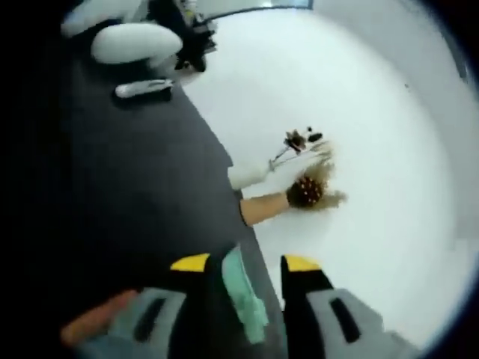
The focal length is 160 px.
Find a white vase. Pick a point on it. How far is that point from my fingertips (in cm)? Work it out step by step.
Where the fingertips would meet: at (243, 241), depth: about 12.4 cm
White vase: at (243, 176), depth: about 45.4 cm
Forward = object depth - fingertip depth = 45.4 - 12.4 = 33.0 cm
Right of the fingertips: about -0.7 cm
Down from the fingertips: about -6.5 cm
Distance = sqrt(forward^2 + right^2 + down^2) = sqrt(33.0^2 + (-0.7)^2 + (-6.5)^2) = 33.6 cm
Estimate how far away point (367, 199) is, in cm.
53.1
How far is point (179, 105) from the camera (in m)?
0.227
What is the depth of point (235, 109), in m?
0.703
